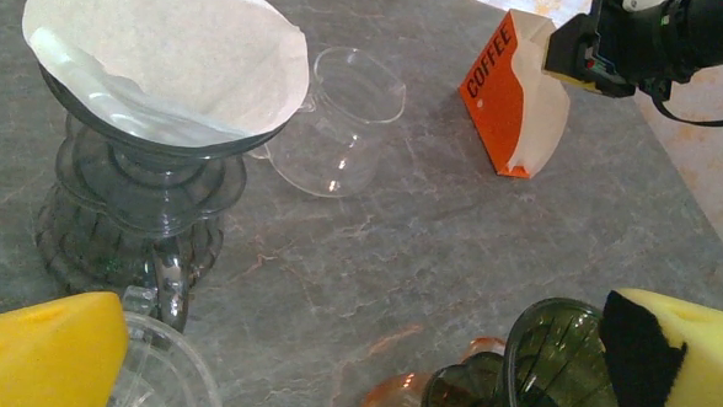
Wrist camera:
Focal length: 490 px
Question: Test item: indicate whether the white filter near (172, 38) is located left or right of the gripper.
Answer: left

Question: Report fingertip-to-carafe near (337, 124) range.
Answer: approx. 377 mm

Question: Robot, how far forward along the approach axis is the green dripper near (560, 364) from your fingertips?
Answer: approx. 102 mm

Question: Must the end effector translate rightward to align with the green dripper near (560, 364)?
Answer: yes

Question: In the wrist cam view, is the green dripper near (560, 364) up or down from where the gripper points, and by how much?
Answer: 139 mm down

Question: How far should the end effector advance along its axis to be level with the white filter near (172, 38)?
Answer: approx. 151 mm

